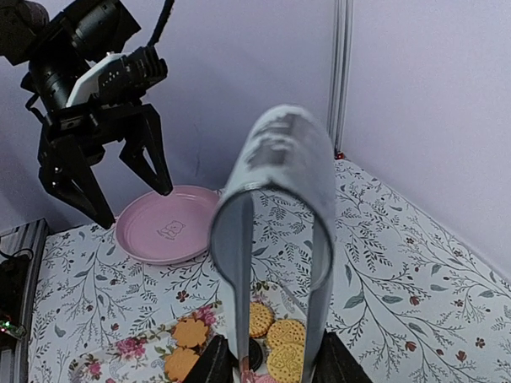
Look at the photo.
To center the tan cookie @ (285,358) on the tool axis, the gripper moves 1.5 cm right and 18.2 cm down.
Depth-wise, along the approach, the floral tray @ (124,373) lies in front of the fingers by 8.9 cm.
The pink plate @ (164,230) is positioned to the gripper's left.
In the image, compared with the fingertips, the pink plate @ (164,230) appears higher.
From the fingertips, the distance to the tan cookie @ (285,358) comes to 21.4 cm.
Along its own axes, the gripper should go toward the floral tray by 17.1 cm left and 20.7 cm down.
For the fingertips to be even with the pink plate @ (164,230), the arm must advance 33.9 cm.
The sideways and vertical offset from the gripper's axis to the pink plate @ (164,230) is 18.3 cm left and 16.1 cm down.
